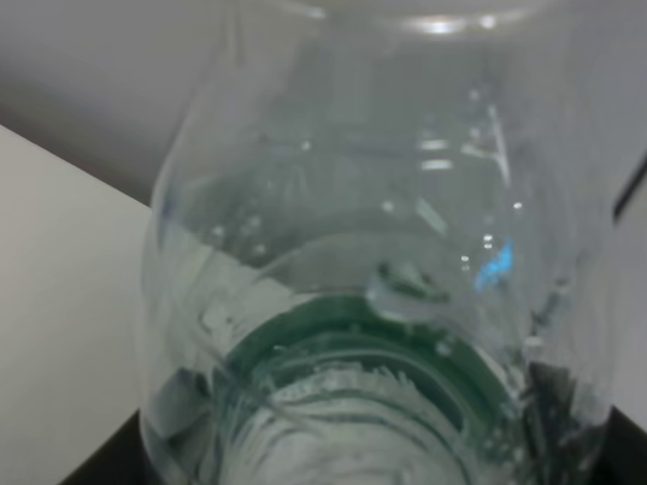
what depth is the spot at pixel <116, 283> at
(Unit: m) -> approx. 0.301 m
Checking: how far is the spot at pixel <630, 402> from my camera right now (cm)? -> approx. 32.2 cm
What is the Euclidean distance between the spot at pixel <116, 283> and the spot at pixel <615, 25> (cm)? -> approx. 21.2 cm
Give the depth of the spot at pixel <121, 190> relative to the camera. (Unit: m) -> approx. 0.379 m
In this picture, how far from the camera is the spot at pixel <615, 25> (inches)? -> approx. 9.7 in
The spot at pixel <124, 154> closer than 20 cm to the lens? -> no
